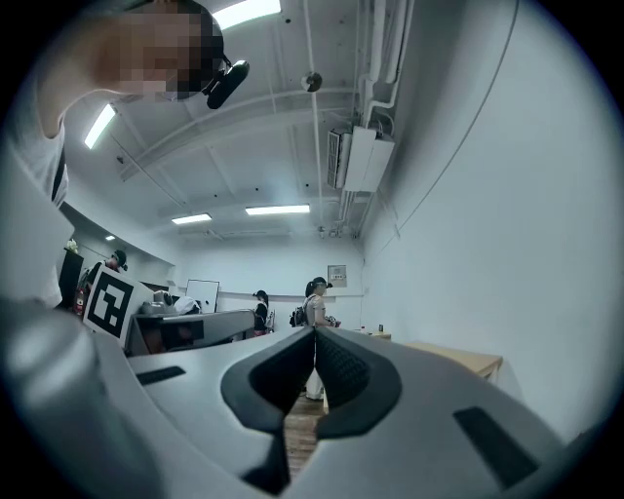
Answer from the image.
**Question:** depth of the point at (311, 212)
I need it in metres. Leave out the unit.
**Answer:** 3.412

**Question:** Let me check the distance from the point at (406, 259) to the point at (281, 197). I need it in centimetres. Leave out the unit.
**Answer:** 268.9

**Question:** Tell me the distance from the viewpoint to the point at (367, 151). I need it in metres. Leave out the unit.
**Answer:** 1.563

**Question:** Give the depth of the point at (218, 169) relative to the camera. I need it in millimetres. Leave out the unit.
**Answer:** 2260

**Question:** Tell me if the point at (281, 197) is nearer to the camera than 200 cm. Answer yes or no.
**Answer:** no

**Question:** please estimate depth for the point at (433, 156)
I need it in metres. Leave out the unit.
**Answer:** 1.047

